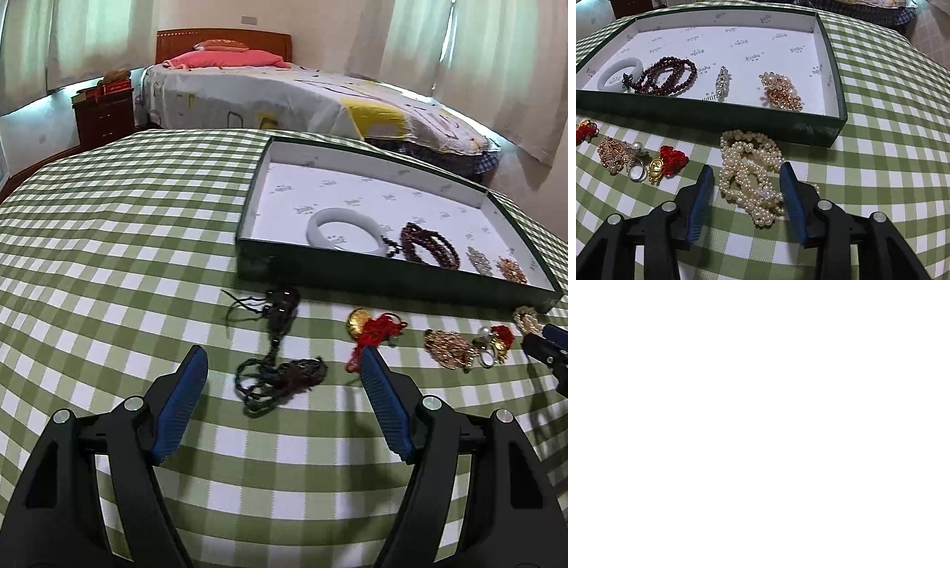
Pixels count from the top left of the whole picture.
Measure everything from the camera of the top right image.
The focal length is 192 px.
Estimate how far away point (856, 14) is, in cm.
65.6
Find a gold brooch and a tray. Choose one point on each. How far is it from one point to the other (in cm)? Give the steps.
Gold brooch: at (781, 92), depth: about 16.0 cm
Tray: at (833, 83), depth: about 14.7 cm
Difference across the image: about 4.4 cm
Depth difference = 16.0 - 14.7 = 1.3 cm
Distance = sqrt(difference across the image^2 + depth difference^2) = sqrt(4.4^2 + 1.3^2) = 4.6 cm
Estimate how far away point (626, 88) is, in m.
0.190
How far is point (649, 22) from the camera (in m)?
0.293
